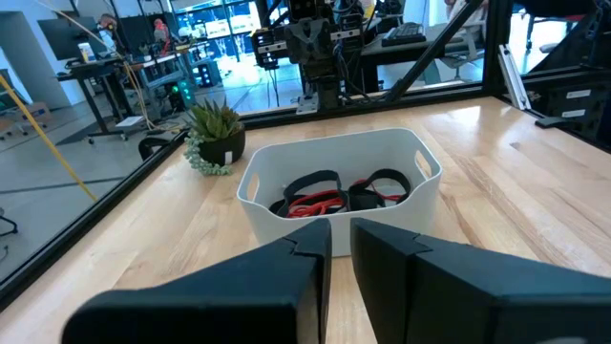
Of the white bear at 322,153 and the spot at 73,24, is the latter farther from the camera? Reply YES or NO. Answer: Not visible
